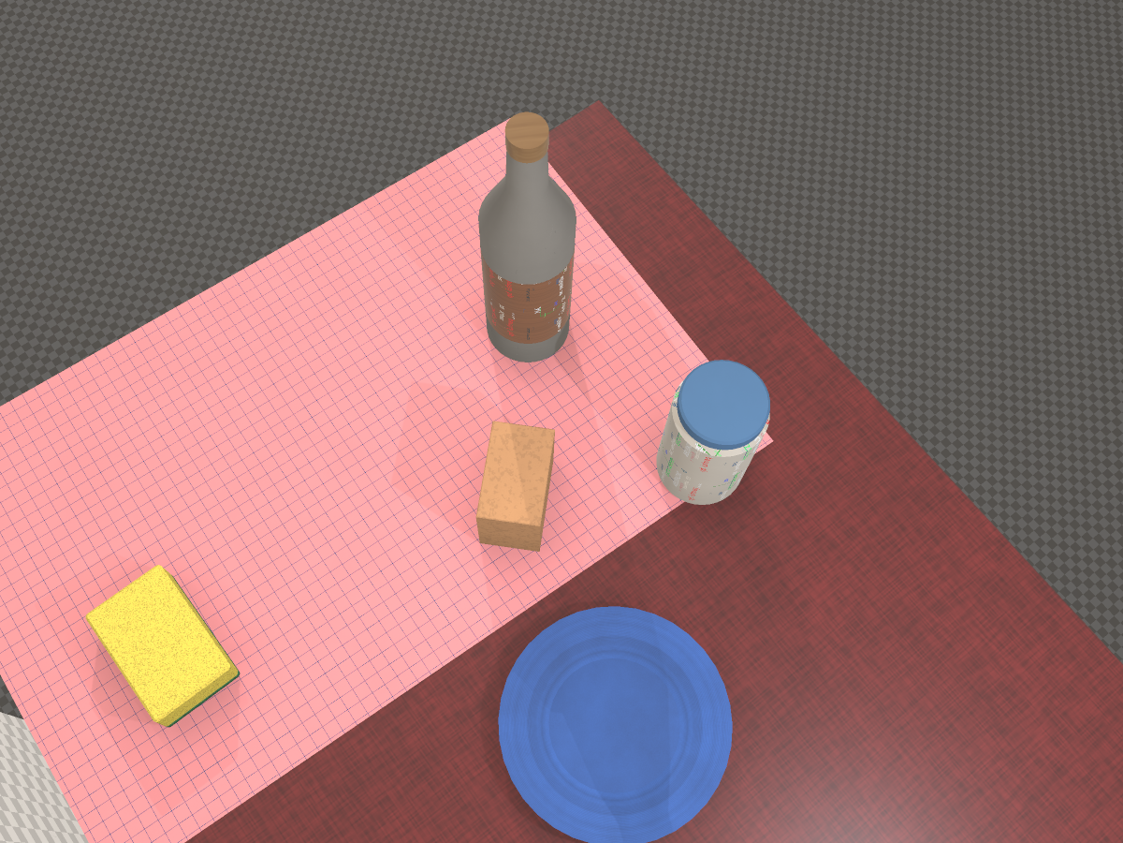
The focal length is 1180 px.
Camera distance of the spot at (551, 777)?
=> 93 cm
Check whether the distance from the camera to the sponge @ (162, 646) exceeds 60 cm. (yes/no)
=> Yes
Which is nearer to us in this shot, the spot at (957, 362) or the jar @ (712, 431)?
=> The jar @ (712, 431)
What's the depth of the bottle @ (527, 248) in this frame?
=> 89 cm
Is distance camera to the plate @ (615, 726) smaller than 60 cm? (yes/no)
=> No
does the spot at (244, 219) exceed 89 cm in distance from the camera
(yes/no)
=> Yes
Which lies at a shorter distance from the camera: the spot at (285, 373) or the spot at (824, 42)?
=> The spot at (285, 373)
